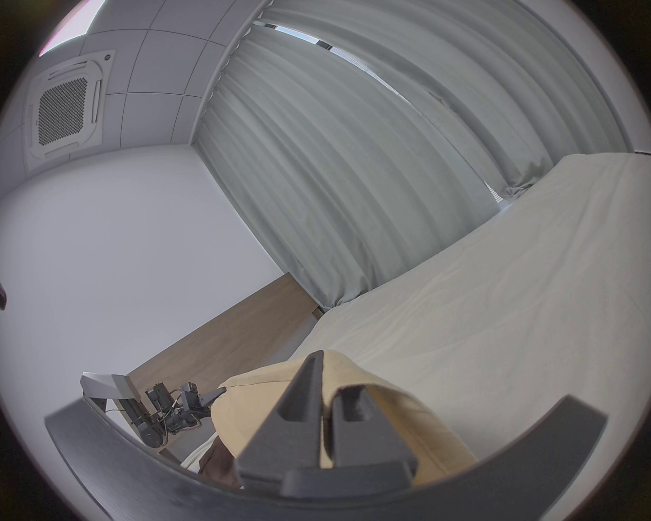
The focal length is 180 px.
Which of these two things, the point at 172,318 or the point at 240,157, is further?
the point at 240,157

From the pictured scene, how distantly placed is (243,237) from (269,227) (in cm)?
27.5

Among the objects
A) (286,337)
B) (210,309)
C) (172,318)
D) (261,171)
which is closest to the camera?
(172,318)

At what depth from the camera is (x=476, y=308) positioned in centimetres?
35.5

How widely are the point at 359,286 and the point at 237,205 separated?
4.278 feet

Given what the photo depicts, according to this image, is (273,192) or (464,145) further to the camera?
(273,192)

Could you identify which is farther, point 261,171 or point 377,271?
point 261,171

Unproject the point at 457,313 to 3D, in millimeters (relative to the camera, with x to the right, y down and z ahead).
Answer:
(361, 144, 399)

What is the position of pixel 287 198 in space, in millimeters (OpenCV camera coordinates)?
(-285, -467, 1269)

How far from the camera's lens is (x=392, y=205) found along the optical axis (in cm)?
93.6

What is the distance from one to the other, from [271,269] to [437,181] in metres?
1.371

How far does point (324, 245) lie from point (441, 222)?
0.775 m

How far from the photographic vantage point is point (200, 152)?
155.8 cm

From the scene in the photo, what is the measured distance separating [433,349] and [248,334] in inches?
40.54

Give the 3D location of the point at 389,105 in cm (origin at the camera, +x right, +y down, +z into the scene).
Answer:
(34.6, -83.7, 72.0)

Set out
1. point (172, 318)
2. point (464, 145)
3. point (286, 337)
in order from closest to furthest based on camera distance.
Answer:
point (464, 145)
point (172, 318)
point (286, 337)

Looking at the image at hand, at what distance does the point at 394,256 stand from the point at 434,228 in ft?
0.965

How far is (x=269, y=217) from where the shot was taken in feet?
4.560

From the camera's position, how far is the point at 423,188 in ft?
2.706

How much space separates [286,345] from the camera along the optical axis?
1.127 m

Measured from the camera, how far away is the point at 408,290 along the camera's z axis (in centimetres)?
76.8

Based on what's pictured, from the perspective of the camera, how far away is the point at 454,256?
688 mm

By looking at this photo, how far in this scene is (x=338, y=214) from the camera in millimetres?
1149
